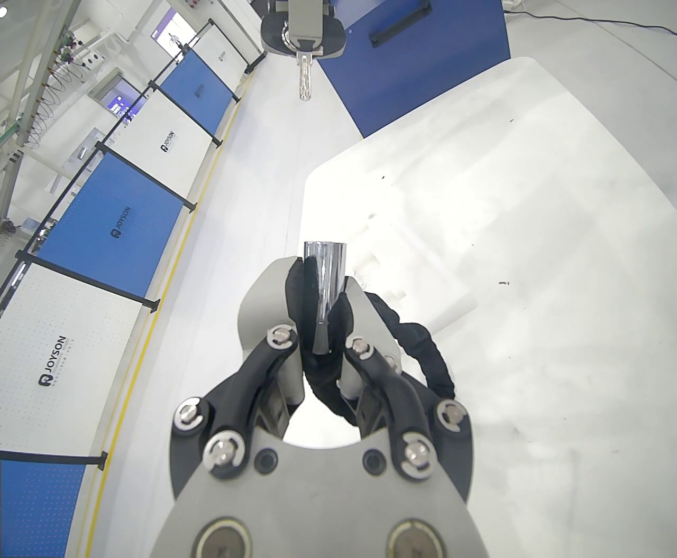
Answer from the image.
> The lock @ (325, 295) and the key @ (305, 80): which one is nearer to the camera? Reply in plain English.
Between the lock @ (325, 295) and the key @ (305, 80), the one more in the foreground is the lock.
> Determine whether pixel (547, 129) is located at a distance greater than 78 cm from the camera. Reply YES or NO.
NO
